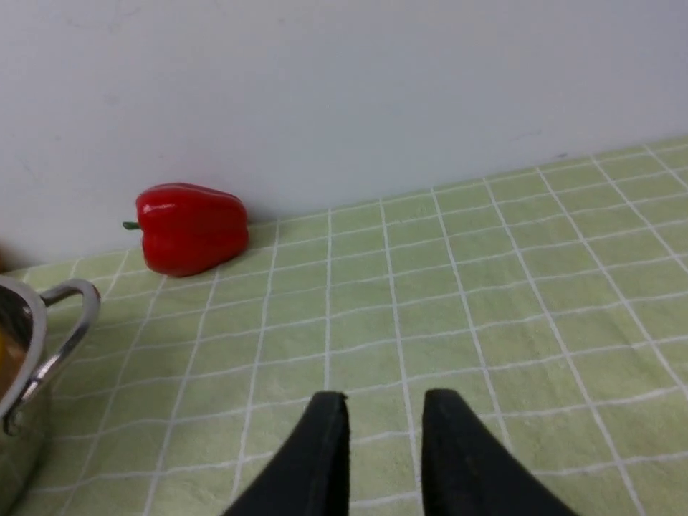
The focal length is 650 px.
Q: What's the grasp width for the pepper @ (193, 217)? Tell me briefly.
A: Roughly 8.9 centimetres.
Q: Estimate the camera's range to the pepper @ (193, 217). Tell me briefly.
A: Depth: 52.4 centimetres.
